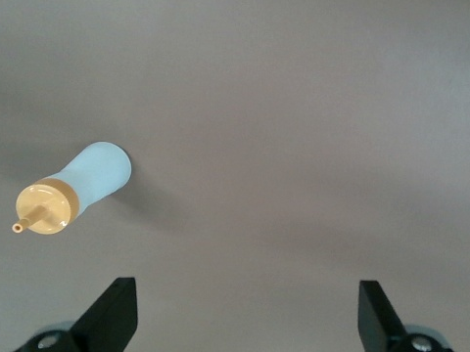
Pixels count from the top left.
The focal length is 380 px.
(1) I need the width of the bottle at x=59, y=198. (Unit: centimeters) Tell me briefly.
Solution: It's about 4.9 centimetres across.
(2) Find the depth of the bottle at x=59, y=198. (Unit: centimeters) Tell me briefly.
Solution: Looks like 37.0 centimetres.
